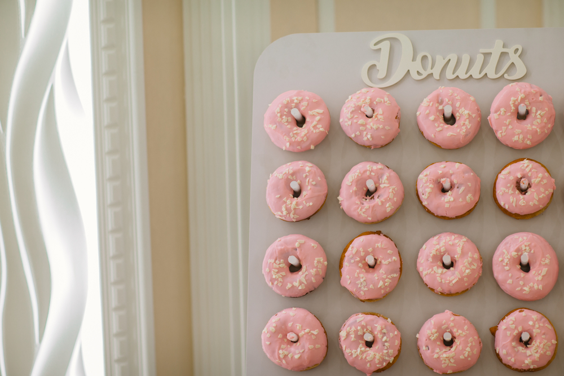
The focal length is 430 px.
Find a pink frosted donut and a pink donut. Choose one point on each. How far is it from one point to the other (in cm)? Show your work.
Pink frosted donut: at (527, 125), depth ≈ 54.0 cm
Pink donut: at (536, 268), depth ≈ 52.8 cm
Gap in the image plane ≈ 17.6 cm
Depth gap = 54.0 - 52.8 = 1.2 cm
Distance = sqrt(gap in the image plane^2 + depth gap^2) = sqrt(17.6^2 + 1.2^2) = 17.6 cm
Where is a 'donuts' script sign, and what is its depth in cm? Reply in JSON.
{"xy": [440, 62], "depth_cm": 56.6}
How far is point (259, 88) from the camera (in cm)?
58.6
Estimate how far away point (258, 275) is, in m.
0.57
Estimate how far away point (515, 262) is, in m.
0.53
